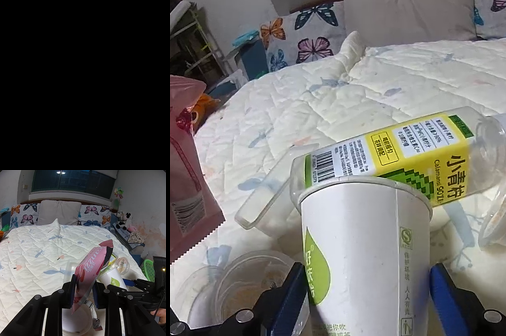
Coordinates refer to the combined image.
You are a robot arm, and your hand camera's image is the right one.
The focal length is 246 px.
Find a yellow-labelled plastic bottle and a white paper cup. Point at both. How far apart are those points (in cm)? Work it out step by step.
Yellow-labelled plastic bottle: at (405, 154), depth ≈ 13.6 cm
White paper cup: at (366, 278), depth ≈ 9.3 cm
Difference across the image ≈ 6.1 cm
Depth difference = 13.6 - 9.3 = 4.3 cm
Distance = √(difference across the image² + depth difference²) = √(6.1² + 4.3²) = 7.5 cm
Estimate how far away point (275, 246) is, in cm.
19.3
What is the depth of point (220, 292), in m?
0.126
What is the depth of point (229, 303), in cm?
12.7
